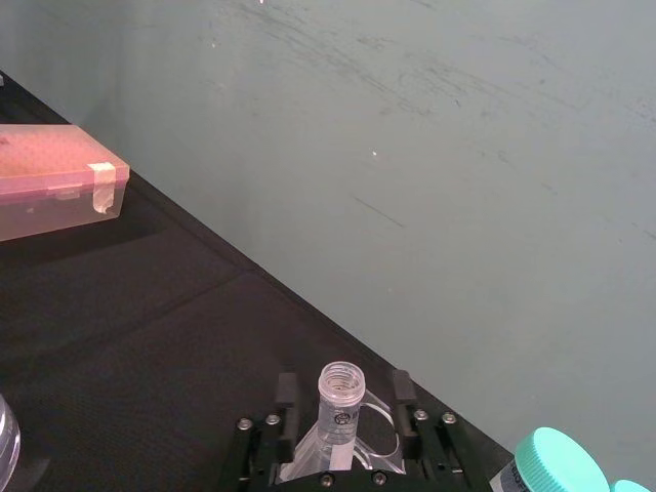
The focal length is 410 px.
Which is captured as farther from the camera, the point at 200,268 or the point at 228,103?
the point at 228,103

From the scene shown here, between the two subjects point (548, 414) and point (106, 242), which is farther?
point (548, 414)

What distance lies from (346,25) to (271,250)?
1.455 ft

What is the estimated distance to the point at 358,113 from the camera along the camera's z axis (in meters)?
0.674

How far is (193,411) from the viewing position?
0.269 meters

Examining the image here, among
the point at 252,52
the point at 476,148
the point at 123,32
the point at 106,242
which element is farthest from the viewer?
the point at 123,32

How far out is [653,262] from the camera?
1.754 ft

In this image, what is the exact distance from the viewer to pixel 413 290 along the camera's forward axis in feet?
2.368

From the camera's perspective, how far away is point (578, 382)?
24.84 inches

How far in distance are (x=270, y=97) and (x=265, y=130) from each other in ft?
0.196

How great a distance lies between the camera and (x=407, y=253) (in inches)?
27.78

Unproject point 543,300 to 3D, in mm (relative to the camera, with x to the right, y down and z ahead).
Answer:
(336, 83, 619)

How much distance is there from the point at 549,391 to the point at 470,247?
27.3cm

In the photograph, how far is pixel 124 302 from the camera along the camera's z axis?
31.4 cm

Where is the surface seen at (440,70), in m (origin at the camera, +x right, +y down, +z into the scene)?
(0.169, -0.263, 0.597)

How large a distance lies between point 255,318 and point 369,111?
0.442 metres

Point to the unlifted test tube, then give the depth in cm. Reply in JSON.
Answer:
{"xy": [338, 411], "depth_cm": 15.6}

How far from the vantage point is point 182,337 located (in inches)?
12.27
